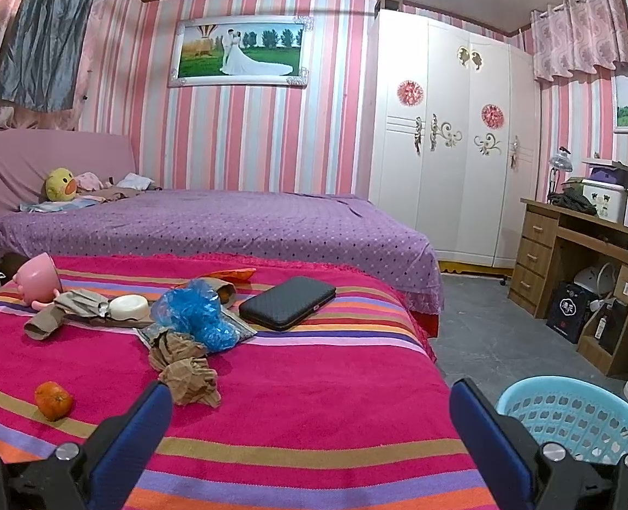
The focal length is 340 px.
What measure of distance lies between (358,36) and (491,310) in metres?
2.68

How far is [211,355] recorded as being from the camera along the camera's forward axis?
13.53 inches

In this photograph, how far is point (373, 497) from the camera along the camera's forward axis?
18.7 centimetres

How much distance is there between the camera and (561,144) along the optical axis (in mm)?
2186

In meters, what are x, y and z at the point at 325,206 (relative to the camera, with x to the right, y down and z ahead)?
(0.071, -0.294, 2.012)

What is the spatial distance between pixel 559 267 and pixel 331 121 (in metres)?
2.26

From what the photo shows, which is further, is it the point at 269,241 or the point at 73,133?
the point at 73,133

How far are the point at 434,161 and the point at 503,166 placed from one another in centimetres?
66.5

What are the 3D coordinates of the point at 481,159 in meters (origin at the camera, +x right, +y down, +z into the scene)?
(1.370, -0.811, 2.455)

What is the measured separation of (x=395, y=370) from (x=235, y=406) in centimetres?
17.7

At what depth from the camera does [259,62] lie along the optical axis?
2755 mm

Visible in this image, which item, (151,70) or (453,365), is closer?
(453,365)

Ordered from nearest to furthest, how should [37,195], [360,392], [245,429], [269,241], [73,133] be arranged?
[245,429]
[360,392]
[269,241]
[37,195]
[73,133]

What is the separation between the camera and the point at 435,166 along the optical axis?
8.089 feet

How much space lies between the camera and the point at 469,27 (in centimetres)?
267.6

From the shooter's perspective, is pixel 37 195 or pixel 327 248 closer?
pixel 327 248

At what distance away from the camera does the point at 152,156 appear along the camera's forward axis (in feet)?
9.64

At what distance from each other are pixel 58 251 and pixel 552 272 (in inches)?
105.19

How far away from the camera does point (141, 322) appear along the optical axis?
1.265 ft

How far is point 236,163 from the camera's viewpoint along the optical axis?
3.01 meters

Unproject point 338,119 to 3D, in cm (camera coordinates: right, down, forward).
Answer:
(23.1, -126.2, 294.5)

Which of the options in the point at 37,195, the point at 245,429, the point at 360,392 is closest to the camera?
the point at 245,429

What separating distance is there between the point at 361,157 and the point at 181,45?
2.12 meters
